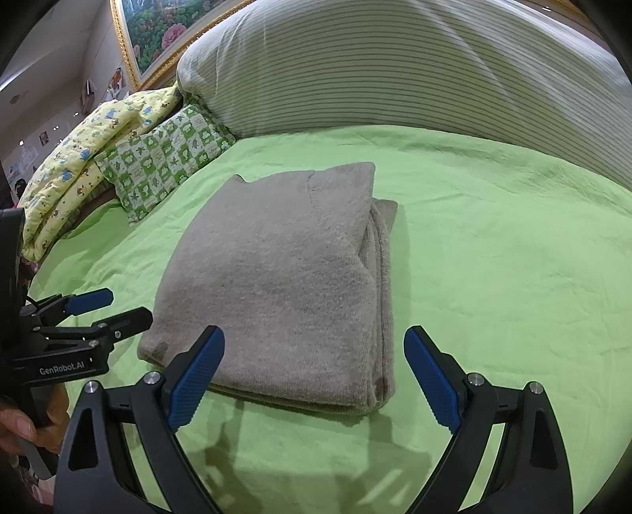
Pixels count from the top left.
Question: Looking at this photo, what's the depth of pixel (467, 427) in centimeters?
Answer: 5.0 centimeters

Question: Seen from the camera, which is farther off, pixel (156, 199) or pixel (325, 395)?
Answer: pixel (156, 199)

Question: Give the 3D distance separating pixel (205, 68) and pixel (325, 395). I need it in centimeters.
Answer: 64.7 centimeters

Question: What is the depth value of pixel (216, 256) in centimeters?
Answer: 20.4 centimeters

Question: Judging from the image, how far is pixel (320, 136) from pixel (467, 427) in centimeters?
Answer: 46.6 centimeters

